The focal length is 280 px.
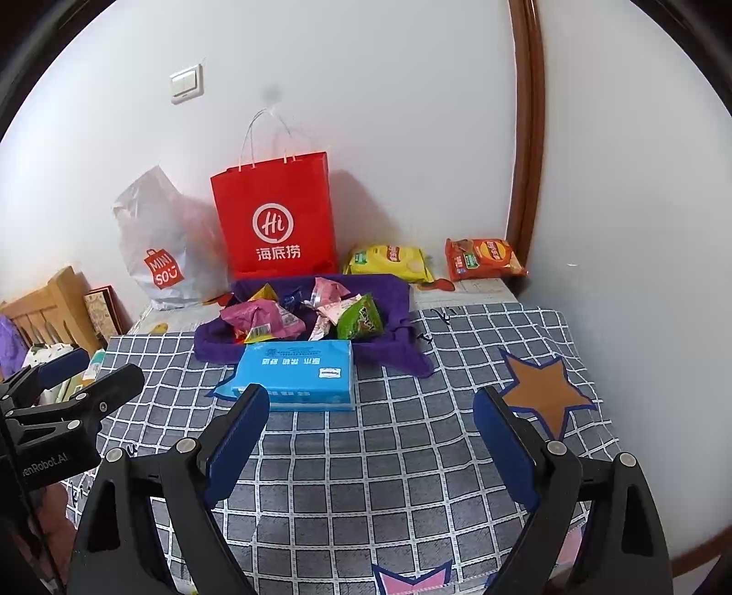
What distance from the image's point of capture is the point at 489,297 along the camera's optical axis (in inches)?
22.06

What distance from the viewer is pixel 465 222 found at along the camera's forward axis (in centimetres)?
66.8

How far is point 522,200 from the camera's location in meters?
0.60

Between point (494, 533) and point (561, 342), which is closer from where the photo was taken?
point (494, 533)

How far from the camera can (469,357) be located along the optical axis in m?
0.42

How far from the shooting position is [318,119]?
0.50m

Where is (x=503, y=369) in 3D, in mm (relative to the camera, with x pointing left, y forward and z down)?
(-203, 398, 89)

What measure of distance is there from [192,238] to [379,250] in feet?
1.36

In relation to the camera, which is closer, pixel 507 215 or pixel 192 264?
pixel 192 264

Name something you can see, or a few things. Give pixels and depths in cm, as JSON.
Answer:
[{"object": "white MINISO plastic bag", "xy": [160, 247], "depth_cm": 45.2}, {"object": "red paper bag", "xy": [274, 219], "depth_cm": 50.6}, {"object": "yellow chip bag", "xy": [389, 263], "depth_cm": 59.9}, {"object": "blue tissue pack", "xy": [297, 373], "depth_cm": 33.6}, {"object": "orange chip bag", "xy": [482, 258], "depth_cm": 61.7}, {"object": "purple cloth", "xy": [398, 302], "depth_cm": 49.8}]

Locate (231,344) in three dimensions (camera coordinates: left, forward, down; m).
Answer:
(0.222, 0.406, 0.052)

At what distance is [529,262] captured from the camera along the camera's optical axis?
0.66 meters

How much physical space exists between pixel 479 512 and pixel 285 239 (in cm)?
55.2

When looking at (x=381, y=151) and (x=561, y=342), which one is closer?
(x=561, y=342)

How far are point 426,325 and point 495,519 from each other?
0.33 metres

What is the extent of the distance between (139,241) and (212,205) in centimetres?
20.8

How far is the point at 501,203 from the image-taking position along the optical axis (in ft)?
2.12

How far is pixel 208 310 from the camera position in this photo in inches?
21.54
